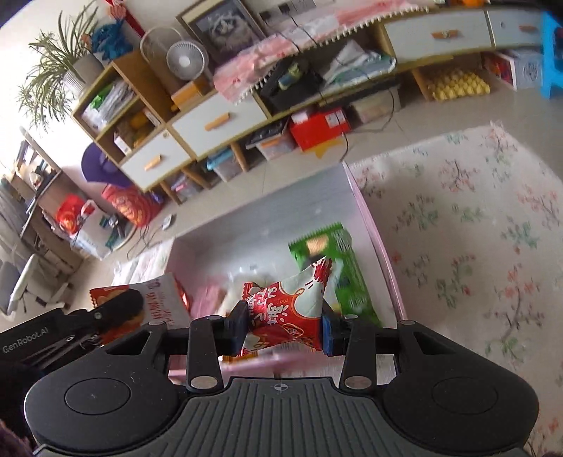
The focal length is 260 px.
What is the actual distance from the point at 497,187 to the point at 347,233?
0.596 feet

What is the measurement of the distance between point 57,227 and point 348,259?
2089 mm

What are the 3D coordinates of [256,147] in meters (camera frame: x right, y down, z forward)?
(-0.121, -0.445, 1.168)

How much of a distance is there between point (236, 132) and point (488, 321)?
1.050 meters

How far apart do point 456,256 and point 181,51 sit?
3.765 ft

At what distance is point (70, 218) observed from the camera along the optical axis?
1.333 m

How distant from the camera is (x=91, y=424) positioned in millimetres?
33

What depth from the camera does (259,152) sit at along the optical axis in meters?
1.192

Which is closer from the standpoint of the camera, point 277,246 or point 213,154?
point 277,246

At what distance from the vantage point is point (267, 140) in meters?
1.050

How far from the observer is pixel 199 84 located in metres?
0.869

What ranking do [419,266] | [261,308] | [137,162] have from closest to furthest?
[261,308] → [419,266] → [137,162]

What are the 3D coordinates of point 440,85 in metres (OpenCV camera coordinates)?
(0.680, -0.677, 0.823)

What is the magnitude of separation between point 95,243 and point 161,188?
2.349 feet

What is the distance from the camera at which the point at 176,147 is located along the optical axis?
1.044 m

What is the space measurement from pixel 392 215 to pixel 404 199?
0.082ft

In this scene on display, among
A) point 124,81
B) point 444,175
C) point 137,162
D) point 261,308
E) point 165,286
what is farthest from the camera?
point 137,162

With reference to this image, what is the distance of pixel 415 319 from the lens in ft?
0.617

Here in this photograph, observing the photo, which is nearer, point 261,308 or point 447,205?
point 261,308

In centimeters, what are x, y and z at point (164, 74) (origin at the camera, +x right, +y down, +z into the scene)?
(-50.8, -72.6, 87.9)

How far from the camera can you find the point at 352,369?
0.201ft

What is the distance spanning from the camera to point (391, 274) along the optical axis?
0.581 ft

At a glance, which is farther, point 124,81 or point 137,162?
point 137,162
